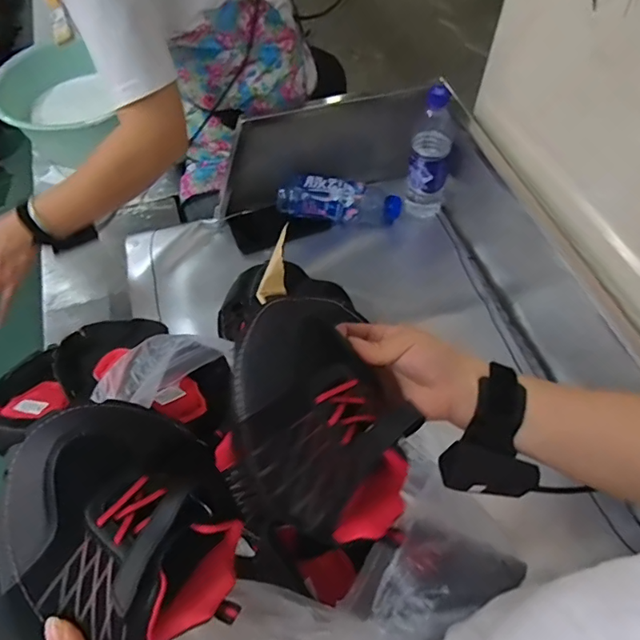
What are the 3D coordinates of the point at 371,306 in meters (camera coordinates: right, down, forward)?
(0.082, -0.022, 0.787)

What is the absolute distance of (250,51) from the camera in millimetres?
746

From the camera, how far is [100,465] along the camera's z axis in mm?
344

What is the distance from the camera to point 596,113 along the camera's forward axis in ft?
1.720

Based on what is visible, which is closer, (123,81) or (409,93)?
(123,81)

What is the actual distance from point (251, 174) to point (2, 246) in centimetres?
39.1

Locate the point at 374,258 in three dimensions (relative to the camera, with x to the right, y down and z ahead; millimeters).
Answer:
(92, -104, 829)

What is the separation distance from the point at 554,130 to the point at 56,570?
2.127 ft

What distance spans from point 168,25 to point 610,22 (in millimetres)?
505

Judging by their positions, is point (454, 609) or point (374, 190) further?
point (374, 190)

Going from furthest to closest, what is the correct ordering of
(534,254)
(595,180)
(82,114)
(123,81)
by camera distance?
(82,114) > (534,254) > (123,81) > (595,180)

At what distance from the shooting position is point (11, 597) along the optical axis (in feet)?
0.976

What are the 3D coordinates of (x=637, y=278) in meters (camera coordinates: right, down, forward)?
(0.337, -0.045, 0.523)

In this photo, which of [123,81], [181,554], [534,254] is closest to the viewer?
[181,554]

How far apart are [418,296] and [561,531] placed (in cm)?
38.1

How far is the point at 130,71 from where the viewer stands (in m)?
0.592

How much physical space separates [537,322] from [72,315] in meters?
0.723

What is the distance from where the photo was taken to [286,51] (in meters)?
0.783

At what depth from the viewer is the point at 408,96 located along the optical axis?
0.736 metres

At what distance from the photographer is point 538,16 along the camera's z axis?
55.3 centimetres

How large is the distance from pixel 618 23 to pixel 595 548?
0.549m

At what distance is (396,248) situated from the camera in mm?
837

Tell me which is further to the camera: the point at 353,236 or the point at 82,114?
the point at 82,114
